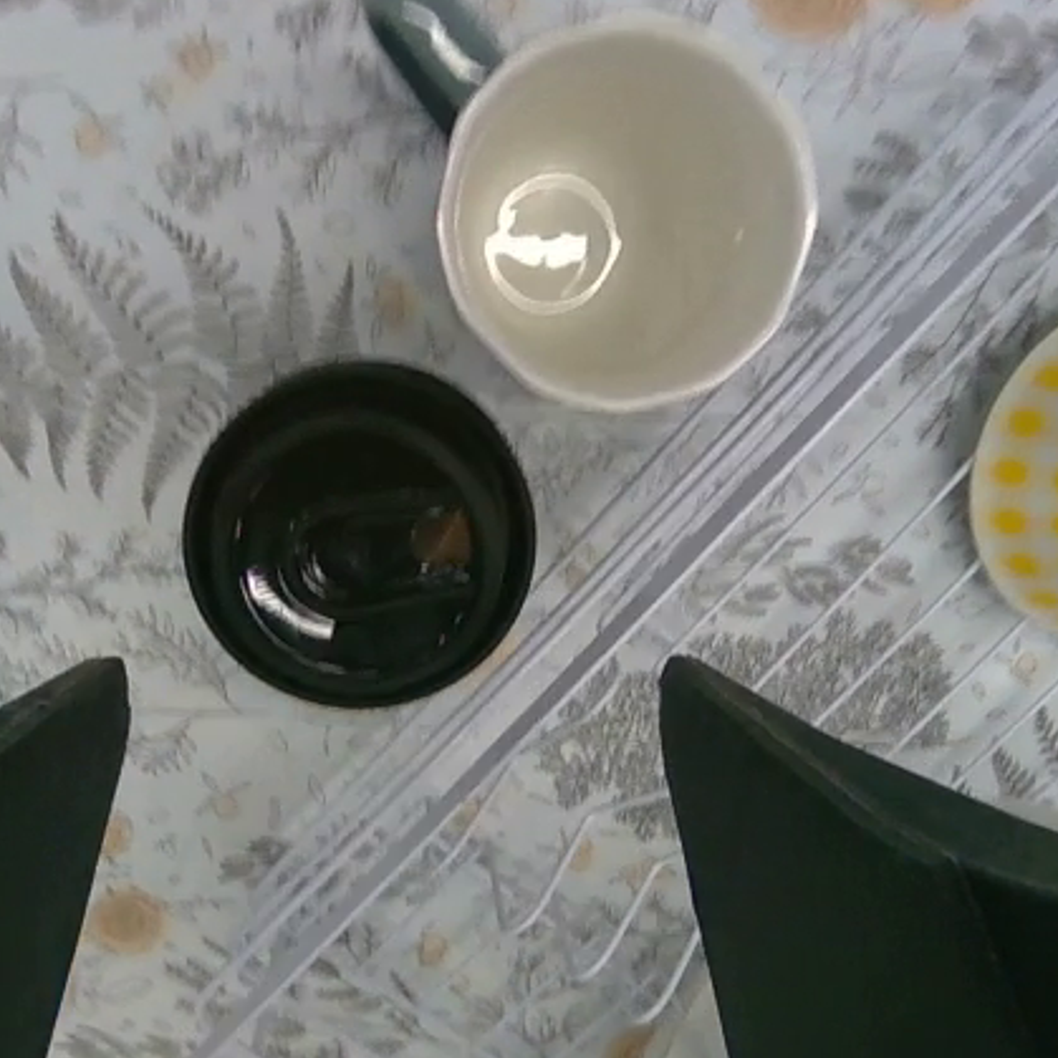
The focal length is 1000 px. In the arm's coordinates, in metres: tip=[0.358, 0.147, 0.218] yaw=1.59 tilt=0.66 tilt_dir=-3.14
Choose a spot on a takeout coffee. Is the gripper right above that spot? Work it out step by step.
Takeout coffee: pixel (357, 531)
Going straight down, the gripper lands at: (392, 552)
Gap right in the image ≈ -0.008 m
Gap up in the image ≈ 0.005 m
Image right, in the arm's axes = (cos(yaw), sin(yaw)) = (cos(1.59), sin(1.59)) = (-0.019, 1.000)
Image up, in the arm's axes = (-sin(yaw), cos(yaw)) = (-1.000, -0.019)
Move = gap right · image right + gap up · image up = -0.008 · (-0.019, 1.000) + 0.005 · (-1.000, -0.019) = (-0.005, -0.008) m
New position = tip + move = (0.358, 0.147) + (-0.005, -0.008) = (0.353, 0.139) m
Distance to move = √((-0.005)² + (-0.008)²) = 0.009 m
Lined up (within 0.02 m)? 0.009 < 0.02, so yes
